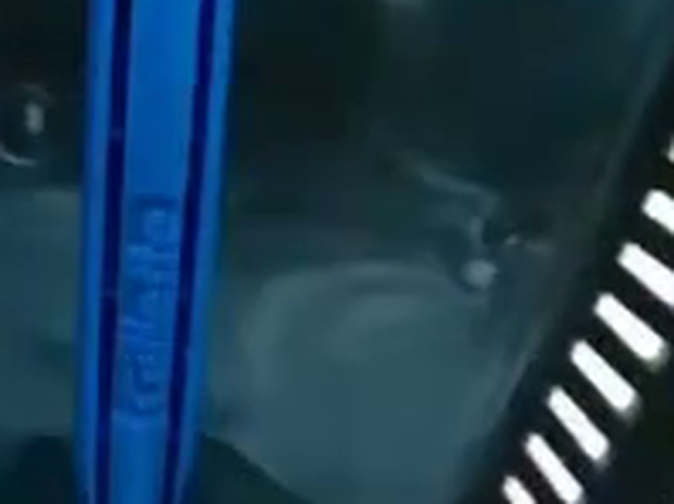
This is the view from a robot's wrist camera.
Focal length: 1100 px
Q: Which has the larger distance to the camera, pixel (194, 170) or pixel (567, 431)?
A: Pixel (567, 431) is the more distant one.
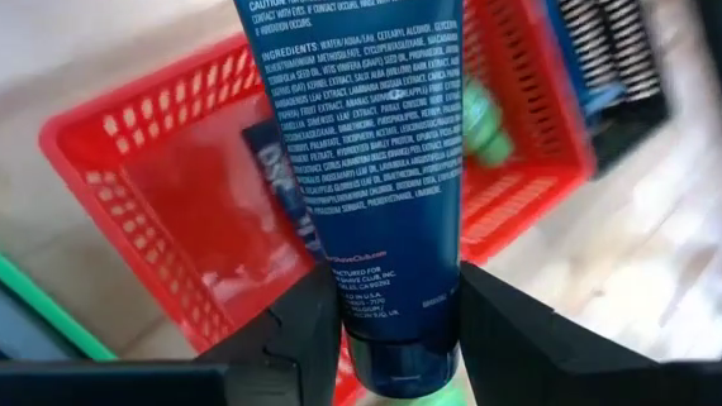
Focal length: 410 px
Q: Which has the larger distance to the camera, pixel (376, 232) or pixel (659, 106)?
A: Pixel (659, 106) is the more distant one.
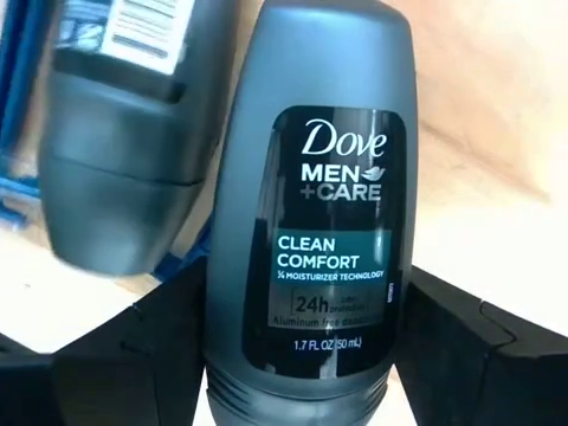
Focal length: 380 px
Q: Which has the larger distance to the camera, pixel (344, 88) or pixel (473, 156)?
A: Pixel (473, 156) is the more distant one.
